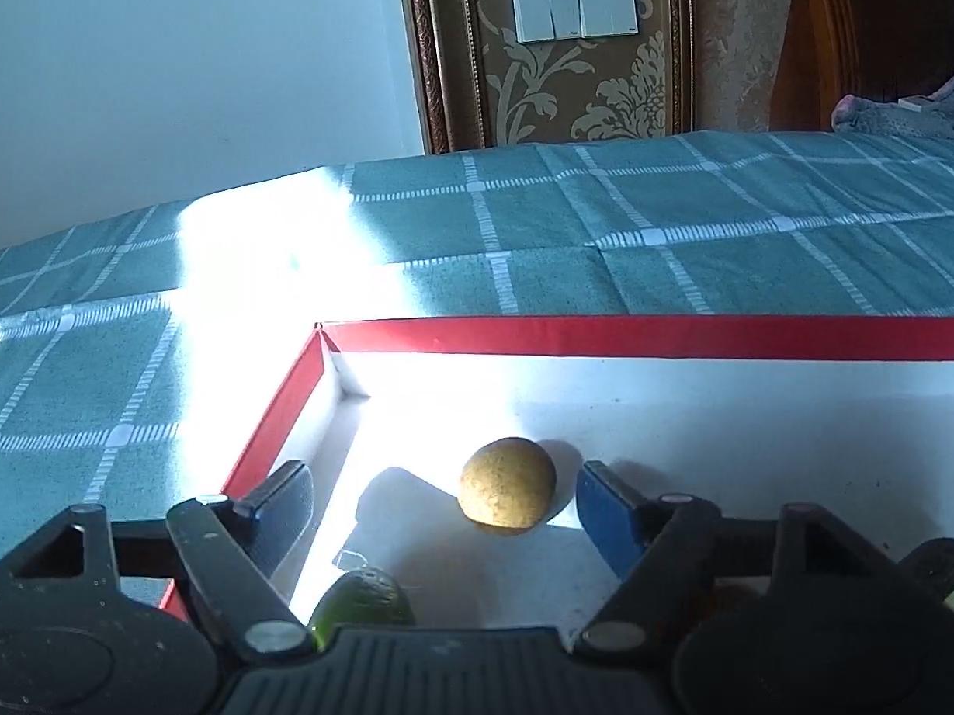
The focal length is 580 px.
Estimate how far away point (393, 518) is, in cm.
17.7
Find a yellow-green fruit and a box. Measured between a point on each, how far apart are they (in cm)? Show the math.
Yellow-green fruit: at (510, 474), depth ≈ 16.0 cm
Box: at (898, 425), depth ≈ 16.5 cm
Difference in the image plane ≈ 15.2 cm
Depth difference = 16.5 - 16.0 = 0.5 cm
Total distance = √(difference in the image plane² + depth difference²) = √(15.2² + 0.5²) = 15.2 cm
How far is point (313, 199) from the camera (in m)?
0.401
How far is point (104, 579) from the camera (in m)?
0.067
